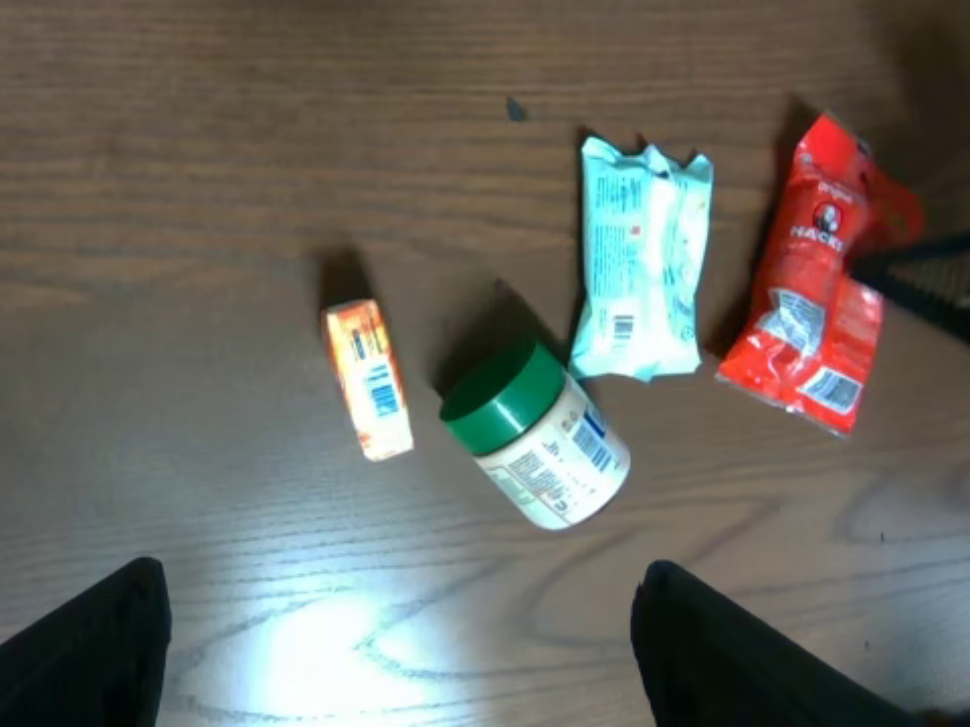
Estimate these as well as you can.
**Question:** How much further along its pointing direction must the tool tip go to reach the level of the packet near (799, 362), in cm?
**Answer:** 27.1 centimeters

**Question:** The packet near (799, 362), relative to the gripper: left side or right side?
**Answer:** Right

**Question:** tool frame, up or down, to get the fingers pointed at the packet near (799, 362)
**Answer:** Down

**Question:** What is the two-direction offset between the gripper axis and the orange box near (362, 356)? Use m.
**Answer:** Left 0.016 meters; down 0.060 meters

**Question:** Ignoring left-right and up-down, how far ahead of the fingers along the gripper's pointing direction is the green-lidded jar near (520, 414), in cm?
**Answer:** 20.0 centimeters

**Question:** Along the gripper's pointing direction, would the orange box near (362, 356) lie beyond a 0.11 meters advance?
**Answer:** Yes

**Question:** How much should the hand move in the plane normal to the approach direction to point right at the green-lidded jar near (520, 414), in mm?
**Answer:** Right 59 millimeters; down 87 millimeters

